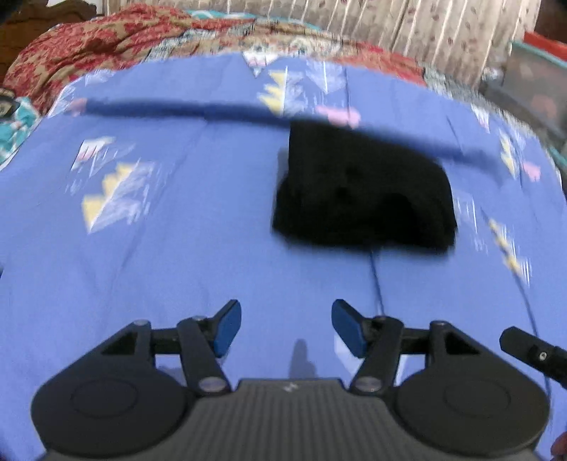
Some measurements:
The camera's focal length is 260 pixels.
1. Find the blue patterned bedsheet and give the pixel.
column 177, row 248
